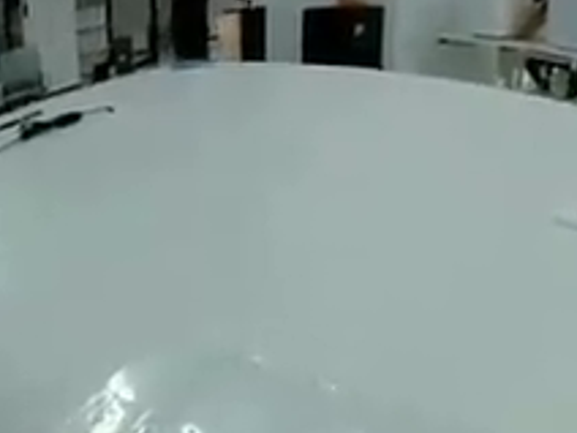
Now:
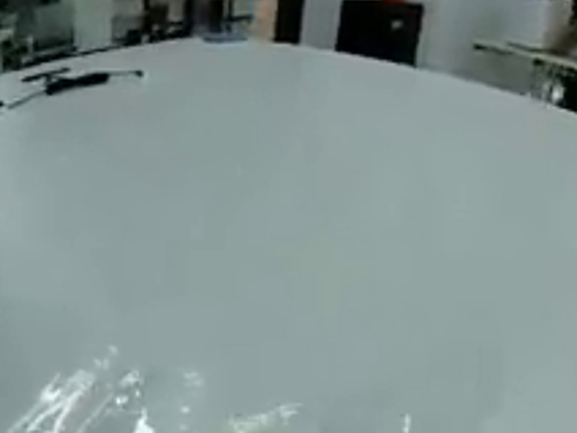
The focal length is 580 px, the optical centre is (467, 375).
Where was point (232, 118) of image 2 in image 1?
[206, 142]
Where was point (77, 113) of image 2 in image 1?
[54, 155]
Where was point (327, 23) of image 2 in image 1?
[291, 35]
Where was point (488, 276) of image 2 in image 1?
[468, 267]
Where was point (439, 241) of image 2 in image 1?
[417, 239]
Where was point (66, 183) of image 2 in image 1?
[52, 226]
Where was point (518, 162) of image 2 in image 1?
[490, 152]
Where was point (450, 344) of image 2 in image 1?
[435, 337]
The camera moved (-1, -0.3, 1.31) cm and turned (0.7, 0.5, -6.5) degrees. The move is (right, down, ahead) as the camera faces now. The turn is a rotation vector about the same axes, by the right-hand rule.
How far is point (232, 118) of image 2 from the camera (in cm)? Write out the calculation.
Same point in image 1: (206, 142)
Lens distortion: too large to triangulate
Estimated depth ≈ 68.1 cm
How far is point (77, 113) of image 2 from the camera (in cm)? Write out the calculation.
Same point in image 1: (54, 155)
Lens distortion: too large to triangulate
Estimated depth ≈ 66.5 cm
